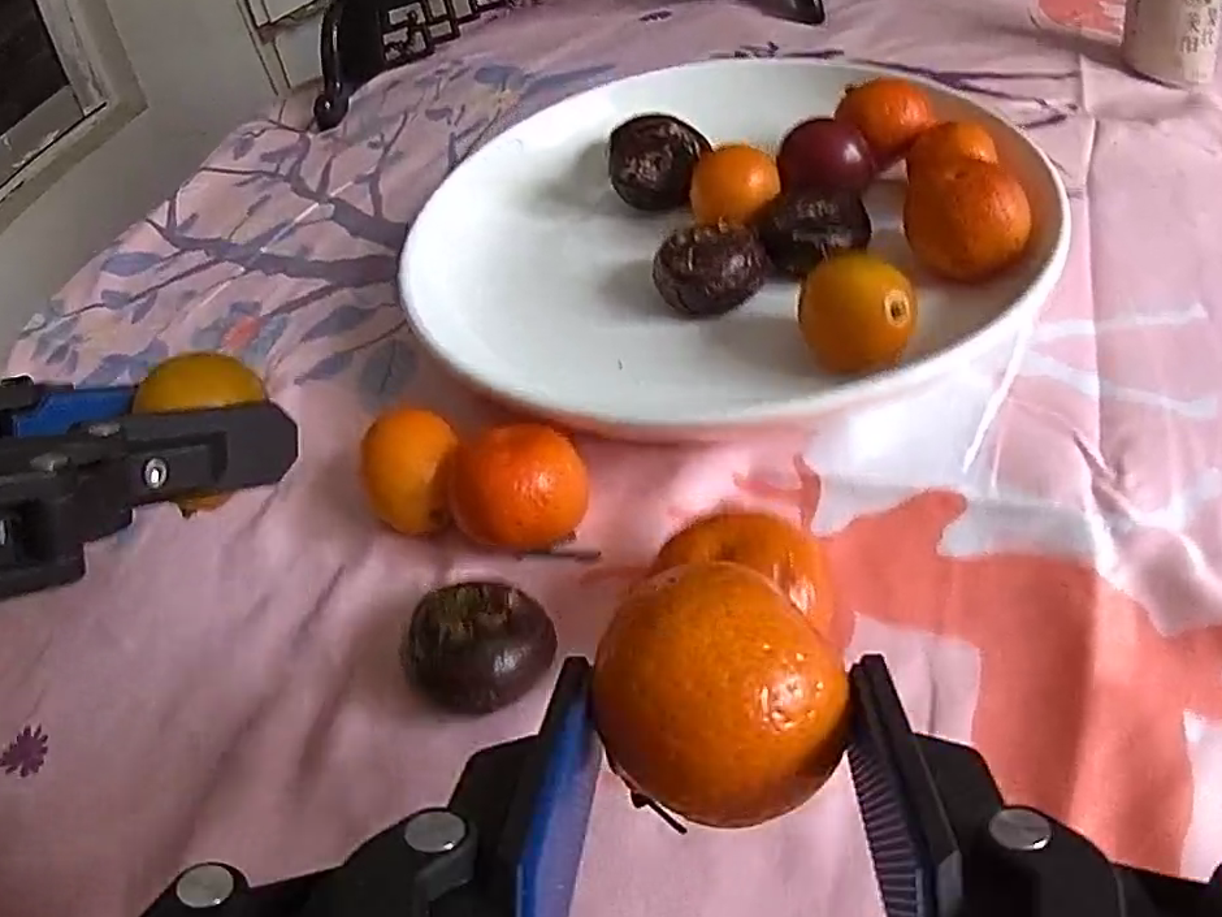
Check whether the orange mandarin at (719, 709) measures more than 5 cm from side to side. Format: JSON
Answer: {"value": false}
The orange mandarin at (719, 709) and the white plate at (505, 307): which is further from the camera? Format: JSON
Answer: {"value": "white plate"}
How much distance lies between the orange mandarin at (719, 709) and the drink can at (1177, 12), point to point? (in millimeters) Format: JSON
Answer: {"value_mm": 488}
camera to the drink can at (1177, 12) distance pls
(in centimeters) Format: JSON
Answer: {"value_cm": 36.5}
